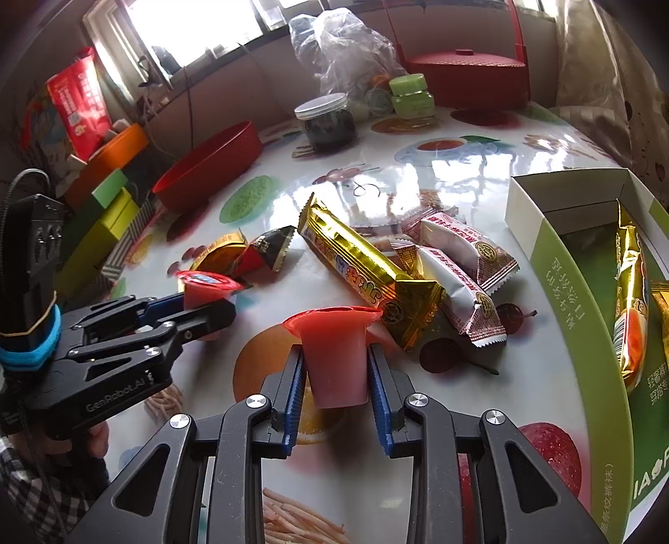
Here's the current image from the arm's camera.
Check: the green-and-white open box at 544,260 nearer than 4 cm to camera?
Answer:
nope
dist the spot at pixel 259,153 to the green-and-white open box at 544,260? Answer in a sentence.
Answer:
The real-world distance between the spot at pixel 259,153 and the green-and-white open box at 544,260 is approximately 41.9 cm.
Give me the depth of the spot at pixel 259,153. Answer in a sentence.
Answer:
The distance from the camera to the spot at pixel 259,153 is 38.0 cm.
How much is the distance from the spot at pixel 463,132 to the spot at pixel 146,290? Answer in a sentence.
Answer:
From the spot at pixel 463,132 to the spot at pixel 146,290 it is 42.7 cm.
